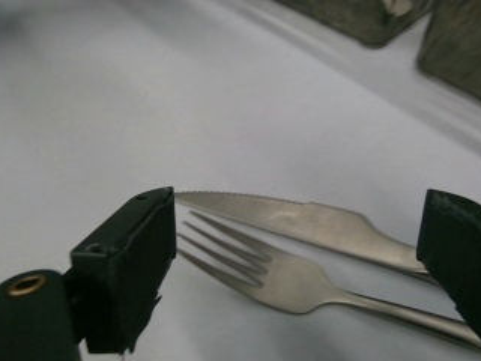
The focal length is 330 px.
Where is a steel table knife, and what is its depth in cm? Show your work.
Pixel: (307, 221)
Endpoints: (303, 241), (315, 203)
Size in the image = √((315 − 303)² + (241 − 203)²) = 40 px
Actual size ≈ 1.9 cm
Distance = focal length × actual size ÷ size in the image = 330 × 1.9 ÷ 40 = 15.7 cm
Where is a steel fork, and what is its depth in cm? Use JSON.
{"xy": [284, 277], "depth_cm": 13.5}
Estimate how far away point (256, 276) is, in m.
0.137
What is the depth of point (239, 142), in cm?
18.0
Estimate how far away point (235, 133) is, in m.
0.184
